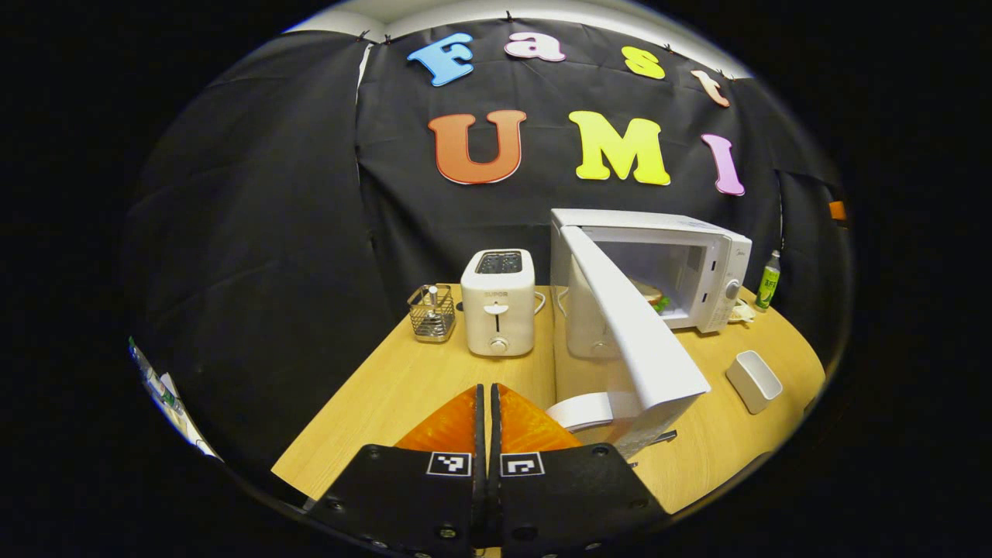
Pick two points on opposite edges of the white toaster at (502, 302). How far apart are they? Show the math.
Physical span ≈ 10.9 cm
Opposite edges: (463, 302), (534, 302)
Span in the image = 534 - 463 = 71 px
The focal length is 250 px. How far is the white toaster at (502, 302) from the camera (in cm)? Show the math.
Distance from the camera = focal length · physical span / span in the image = 250 · 10.9 / 71 = 38.4 cm
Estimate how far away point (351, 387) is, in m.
0.33
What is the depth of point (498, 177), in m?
0.69
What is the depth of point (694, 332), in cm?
39.5
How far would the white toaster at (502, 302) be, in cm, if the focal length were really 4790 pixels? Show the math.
Distance from the camera = focal length · physical span / span in the image = 4790 · 10.9 / 71 = 735.4 cm
